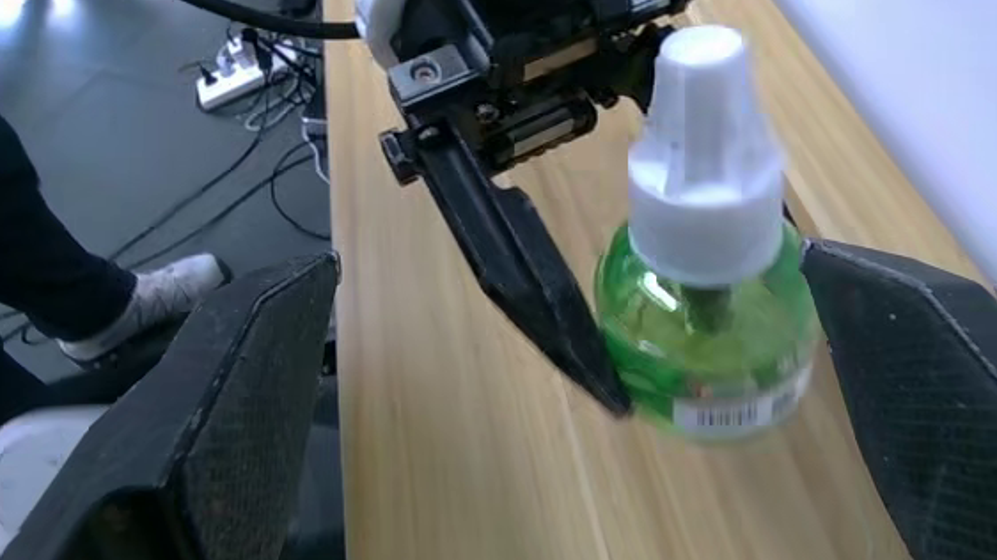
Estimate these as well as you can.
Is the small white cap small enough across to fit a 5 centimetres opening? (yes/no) Yes
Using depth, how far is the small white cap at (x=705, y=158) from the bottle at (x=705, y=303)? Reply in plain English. Between the small white cap at (x=705, y=158) and the bottle at (x=705, y=303), the distance is 3.4 centimetres.
